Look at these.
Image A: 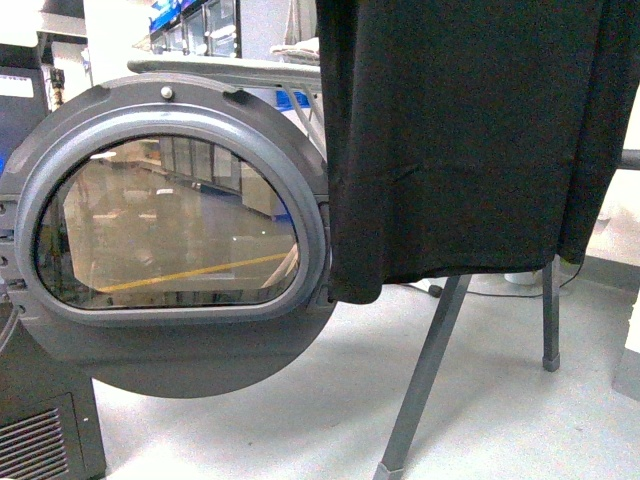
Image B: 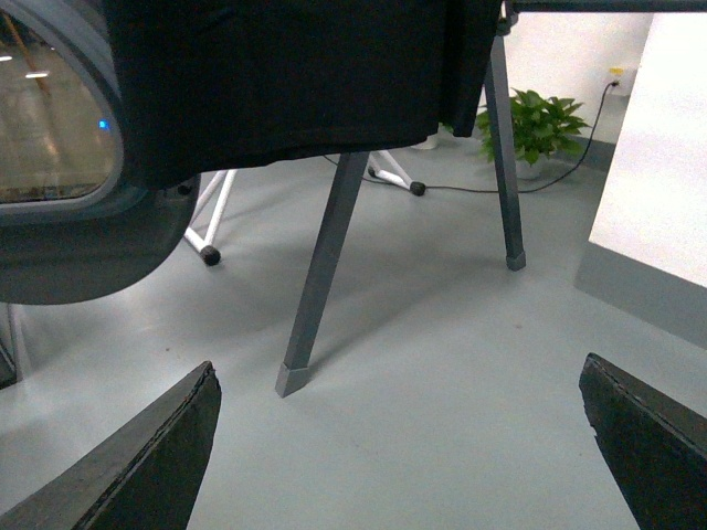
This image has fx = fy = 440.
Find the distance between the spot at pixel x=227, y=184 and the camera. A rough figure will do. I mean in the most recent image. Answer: Roughly 118 centimetres
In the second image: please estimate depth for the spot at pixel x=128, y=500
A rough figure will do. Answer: Roughly 7 centimetres
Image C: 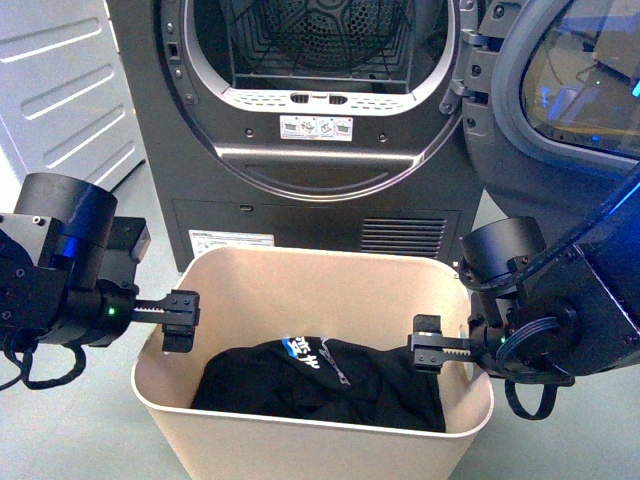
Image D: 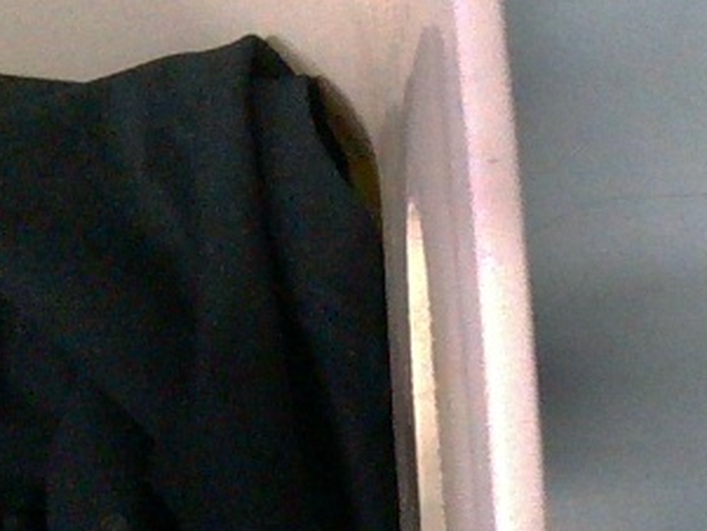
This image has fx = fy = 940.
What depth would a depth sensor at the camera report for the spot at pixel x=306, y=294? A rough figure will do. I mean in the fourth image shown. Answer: Roughly 20 centimetres
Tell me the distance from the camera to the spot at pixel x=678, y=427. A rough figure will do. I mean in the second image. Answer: Roughly 7 centimetres
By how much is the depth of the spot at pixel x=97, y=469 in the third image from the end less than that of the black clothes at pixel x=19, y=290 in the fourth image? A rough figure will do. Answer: 14 centimetres
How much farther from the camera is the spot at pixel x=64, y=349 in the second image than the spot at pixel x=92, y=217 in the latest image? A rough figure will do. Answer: 66 centimetres
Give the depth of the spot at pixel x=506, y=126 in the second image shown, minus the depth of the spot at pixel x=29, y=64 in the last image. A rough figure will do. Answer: 59 centimetres
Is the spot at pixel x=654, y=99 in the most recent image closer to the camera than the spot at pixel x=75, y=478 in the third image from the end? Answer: No
